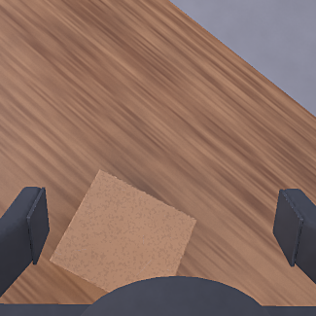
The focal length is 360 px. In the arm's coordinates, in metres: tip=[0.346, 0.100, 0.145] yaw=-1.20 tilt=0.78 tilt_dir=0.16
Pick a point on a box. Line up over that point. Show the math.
Box: at (123, 235)
Spot straight below the gripper: (138, 225)
Offset right in the picture ≈ -0.010 m
Offset up in the picture ≈ -0.006 m
Picture right, in the arm's axes = (cos(yaw), sin(yaw)) = (cos(-1.20), sin(-1.20)) = (0.362, -0.932)
Picture up, in the arm's axes = (-sin(yaw), cos(yaw)) = (0.932, 0.362)
Move = offset right × picture right + offset up × picture up = -0.010 × (0.362, -0.932) + (-0.006) × (0.932, 0.362) = (-0.009, 0.007) m
Goal = tip + move = (0.346, 0.100) + (-0.009, 0.007) = (0.337, 0.107) m
Distance to move = √((-0.009)² + 0.007²) = 0.011 m
Lined up before the move (within 0.02 m)? 0.011 < 0.02, so yes
